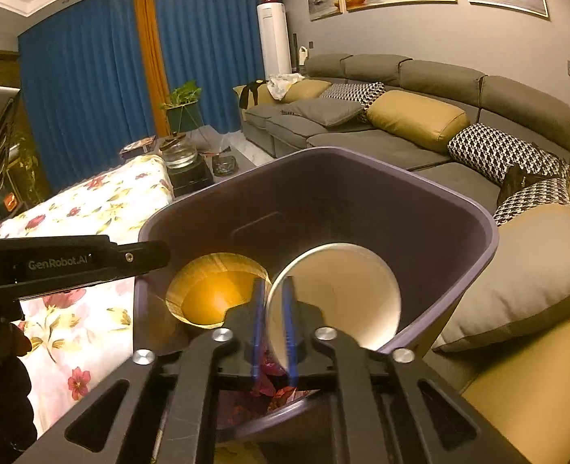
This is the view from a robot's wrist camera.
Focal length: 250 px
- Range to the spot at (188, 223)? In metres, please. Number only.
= 0.254
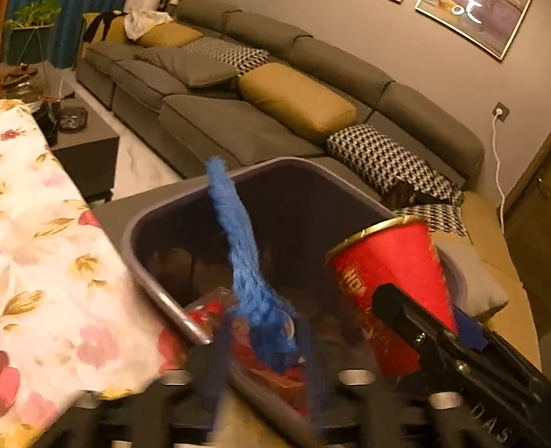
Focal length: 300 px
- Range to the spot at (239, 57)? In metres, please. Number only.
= 1.591
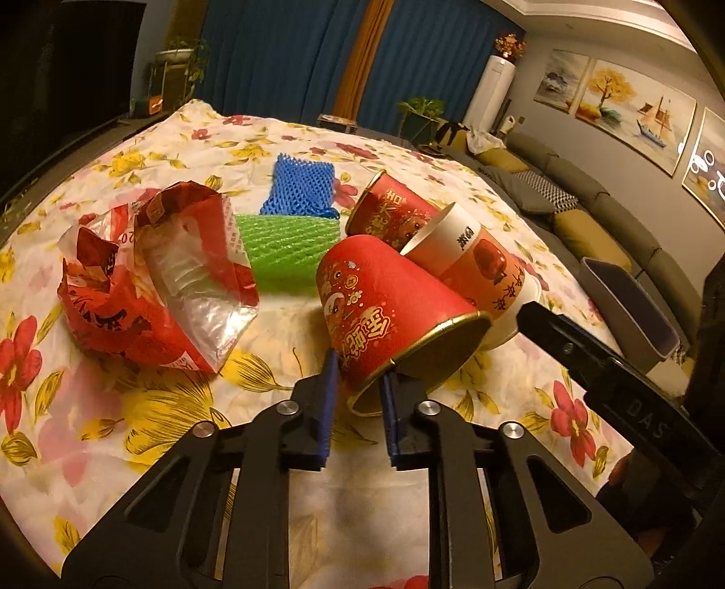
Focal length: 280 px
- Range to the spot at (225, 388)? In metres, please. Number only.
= 0.121
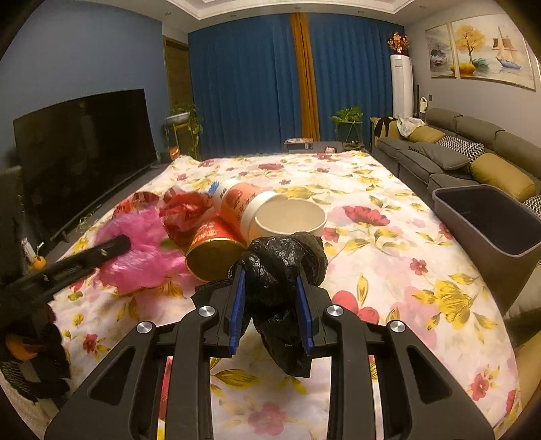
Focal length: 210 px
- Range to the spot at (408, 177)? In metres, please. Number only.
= 1.593
